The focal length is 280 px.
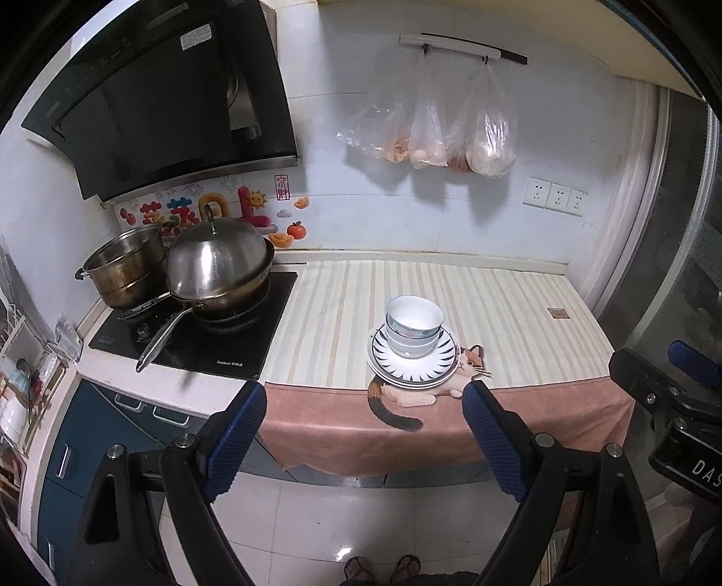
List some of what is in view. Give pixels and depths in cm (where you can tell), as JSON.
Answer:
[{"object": "lidded steel wok", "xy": [217, 266], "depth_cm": 52.8}, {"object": "striped mat", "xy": [497, 307], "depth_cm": 70.9}, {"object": "black hob", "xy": [235, 343], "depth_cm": 60.6}, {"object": "steel pot", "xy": [124, 268]}]

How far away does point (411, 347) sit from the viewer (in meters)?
0.508

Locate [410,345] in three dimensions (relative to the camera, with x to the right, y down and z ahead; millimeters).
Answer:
(92, 78, 506)

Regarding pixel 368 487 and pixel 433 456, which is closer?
pixel 433 456

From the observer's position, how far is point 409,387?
1.618 feet

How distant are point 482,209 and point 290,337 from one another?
2.107 ft

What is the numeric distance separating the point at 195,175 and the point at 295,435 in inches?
27.39

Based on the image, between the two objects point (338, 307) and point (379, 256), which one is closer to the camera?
point (338, 307)

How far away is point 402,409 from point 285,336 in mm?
320

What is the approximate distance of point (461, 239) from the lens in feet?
2.630

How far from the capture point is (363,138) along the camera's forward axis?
55.9cm

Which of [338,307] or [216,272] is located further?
[338,307]

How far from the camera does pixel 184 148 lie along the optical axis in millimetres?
428

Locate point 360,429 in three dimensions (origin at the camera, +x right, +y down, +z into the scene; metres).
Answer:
(-0.001, 0.226, 0.459)

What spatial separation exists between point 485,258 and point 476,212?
17.0cm

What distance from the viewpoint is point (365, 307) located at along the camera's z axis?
2.335ft

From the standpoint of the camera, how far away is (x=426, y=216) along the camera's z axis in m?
0.762

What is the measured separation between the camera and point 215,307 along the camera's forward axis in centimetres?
54.7
